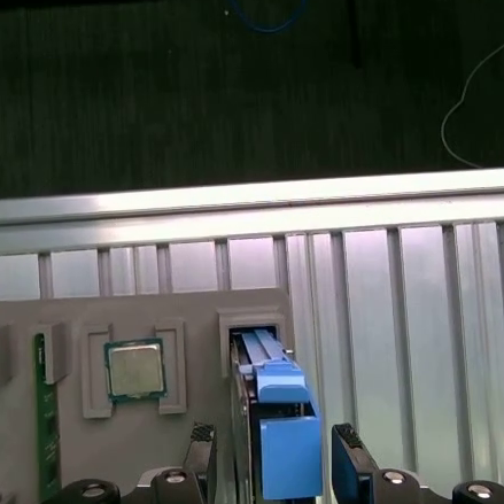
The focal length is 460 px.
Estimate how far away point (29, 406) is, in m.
0.288
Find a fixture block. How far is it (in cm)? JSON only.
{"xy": [12, 427], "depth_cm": 28.7}
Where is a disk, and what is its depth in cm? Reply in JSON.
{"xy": [288, 408], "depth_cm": 15.7}
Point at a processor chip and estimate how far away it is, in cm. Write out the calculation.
Position in the image: (134, 370)
Edge pixels: (132, 340), (137, 398)
Size in the image = √((137 - 132)² + (398 - 340)²) = 58 px
True size ≈ 3.6 cm
Distance from the camera = focal length · true size / size in the image = 460 · 3.6 / 58 = 28.6 cm
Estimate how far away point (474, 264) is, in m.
0.314
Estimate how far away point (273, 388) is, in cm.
15.6
